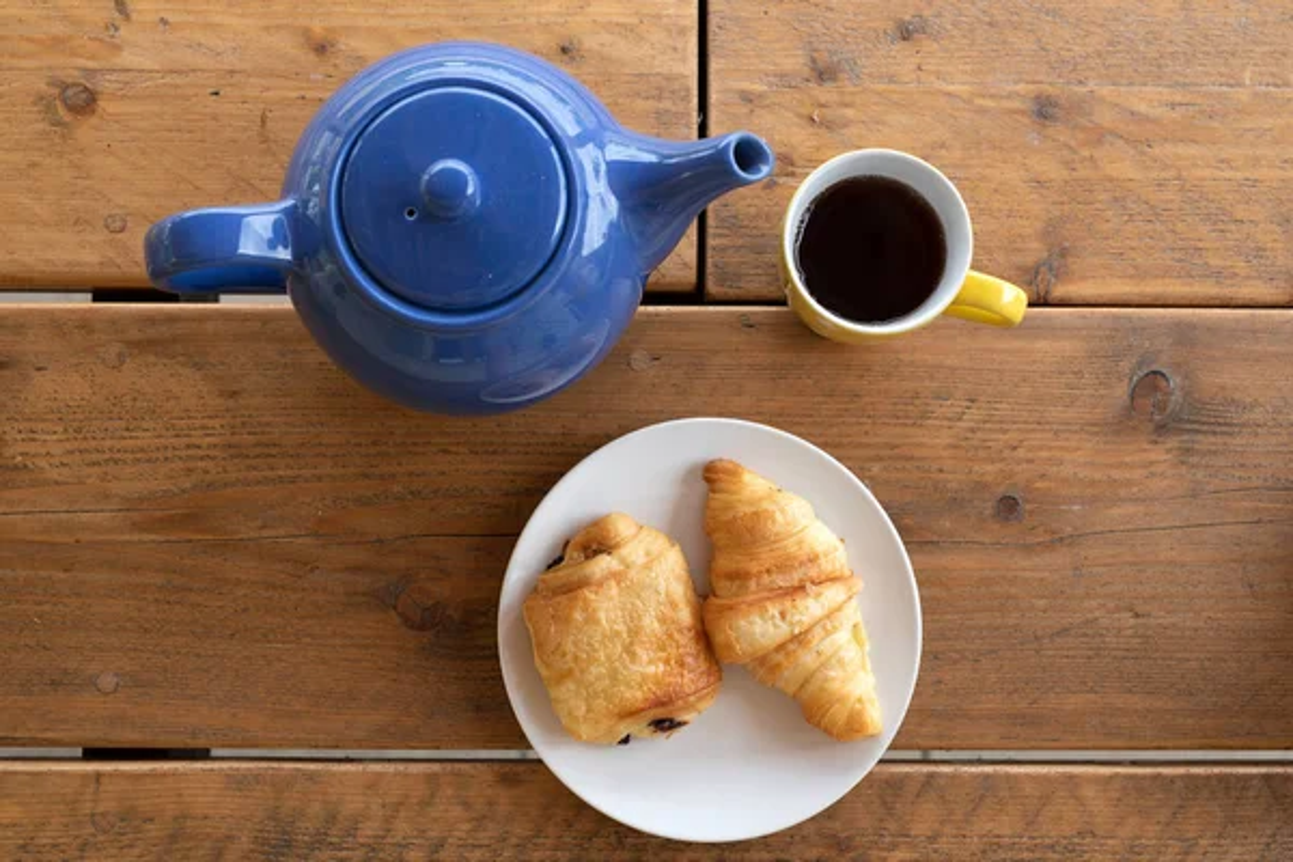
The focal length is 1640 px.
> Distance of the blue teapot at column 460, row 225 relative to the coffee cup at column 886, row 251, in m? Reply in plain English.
As the crow flies, the coffee cup at column 886, row 251 to the blue teapot at column 460, row 225 is 0.232 meters.
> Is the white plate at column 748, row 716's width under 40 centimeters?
yes
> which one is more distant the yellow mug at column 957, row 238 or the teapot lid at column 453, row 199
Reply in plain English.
Comparing the teapot lid at column 453, row 199 and the yellow mug at column 957, row 238, the more distant object is the yellow mug.
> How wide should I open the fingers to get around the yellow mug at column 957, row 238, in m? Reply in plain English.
The yellow mug at column 957, row 238 measures 0.087 meters across.
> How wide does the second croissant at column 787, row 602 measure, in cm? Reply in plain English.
The physical width of the second croissant at column 787, row 602 comes out to 7.2 centimeters.
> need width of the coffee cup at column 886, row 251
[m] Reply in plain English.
The true width of the coffee cup at column 886, row 251 is 0.090 meters.
